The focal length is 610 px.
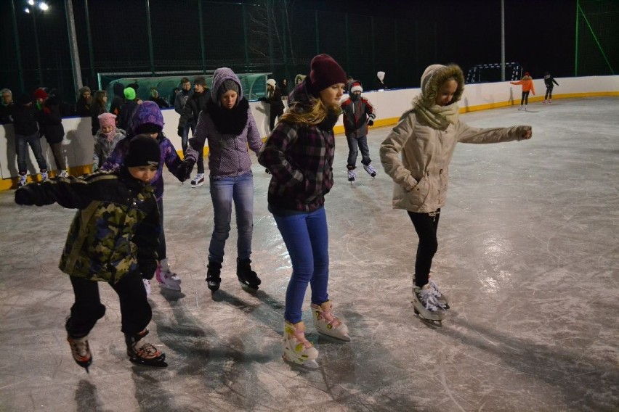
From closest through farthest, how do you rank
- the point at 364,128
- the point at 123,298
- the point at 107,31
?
1. the point at 123,298
2. the point at 364,128
3. the point at 107,31

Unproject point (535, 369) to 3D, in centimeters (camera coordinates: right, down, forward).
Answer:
(113, 82, 304)

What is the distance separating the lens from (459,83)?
3.46 meters

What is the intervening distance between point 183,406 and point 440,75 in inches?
86.6

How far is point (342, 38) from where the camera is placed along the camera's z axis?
22094 millimetres

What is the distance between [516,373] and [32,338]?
2.78m

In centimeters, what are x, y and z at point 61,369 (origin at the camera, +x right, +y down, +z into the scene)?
(-133, 88, 324)

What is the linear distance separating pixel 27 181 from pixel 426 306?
743 centimetres

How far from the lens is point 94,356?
3.39 metres

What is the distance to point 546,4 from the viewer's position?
27.5 meters

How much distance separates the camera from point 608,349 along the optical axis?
323 cm

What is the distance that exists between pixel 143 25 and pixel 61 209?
9914 millimetres

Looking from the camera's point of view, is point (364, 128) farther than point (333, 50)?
No

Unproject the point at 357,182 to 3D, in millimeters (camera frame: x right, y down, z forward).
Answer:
(673, -329, 8445)

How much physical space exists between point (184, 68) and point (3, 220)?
10156mm

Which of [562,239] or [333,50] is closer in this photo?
[562,239]

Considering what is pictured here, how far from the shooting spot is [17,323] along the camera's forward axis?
393cm

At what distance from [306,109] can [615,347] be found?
2.08 m

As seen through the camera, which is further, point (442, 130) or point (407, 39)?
point (407, 39)

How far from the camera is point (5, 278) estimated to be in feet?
16.0

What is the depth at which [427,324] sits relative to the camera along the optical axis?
12.0 feet

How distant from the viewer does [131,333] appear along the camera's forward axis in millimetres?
3168

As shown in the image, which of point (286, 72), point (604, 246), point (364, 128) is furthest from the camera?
point (286, 72)
